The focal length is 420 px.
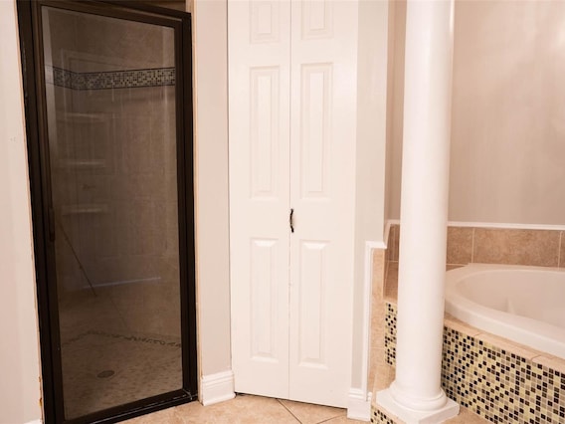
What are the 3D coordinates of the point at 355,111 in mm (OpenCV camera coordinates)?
(366, -501, 2081)

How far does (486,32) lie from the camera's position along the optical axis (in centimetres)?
266

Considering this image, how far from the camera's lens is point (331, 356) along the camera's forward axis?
2212mm

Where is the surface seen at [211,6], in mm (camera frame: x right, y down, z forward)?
(-366, -1057, 2144)

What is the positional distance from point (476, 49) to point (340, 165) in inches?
54.9

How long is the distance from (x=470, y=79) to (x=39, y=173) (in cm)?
258

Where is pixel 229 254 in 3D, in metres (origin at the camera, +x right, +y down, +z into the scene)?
(-0.30, 0.24, 2.32)

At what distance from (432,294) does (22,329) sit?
1803mm

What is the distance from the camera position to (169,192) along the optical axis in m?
2.58

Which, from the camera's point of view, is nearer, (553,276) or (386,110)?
(386,110)

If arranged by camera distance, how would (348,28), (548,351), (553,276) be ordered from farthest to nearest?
1. (553,276)
2. (348,28)
3. (548,351)

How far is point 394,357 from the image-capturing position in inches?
82.3

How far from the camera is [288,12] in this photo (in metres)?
2.12

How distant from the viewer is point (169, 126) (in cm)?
247

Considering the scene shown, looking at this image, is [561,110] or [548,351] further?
[561,110]

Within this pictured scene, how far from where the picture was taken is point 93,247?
2941mm

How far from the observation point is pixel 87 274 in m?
2.91

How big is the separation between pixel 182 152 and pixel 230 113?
33cm

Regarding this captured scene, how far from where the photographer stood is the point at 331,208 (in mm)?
2160

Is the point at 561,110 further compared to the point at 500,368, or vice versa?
the point at 561,110

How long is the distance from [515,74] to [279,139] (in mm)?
1630

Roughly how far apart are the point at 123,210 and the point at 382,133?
180cm

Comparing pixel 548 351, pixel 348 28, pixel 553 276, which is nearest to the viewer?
pixel 548 351
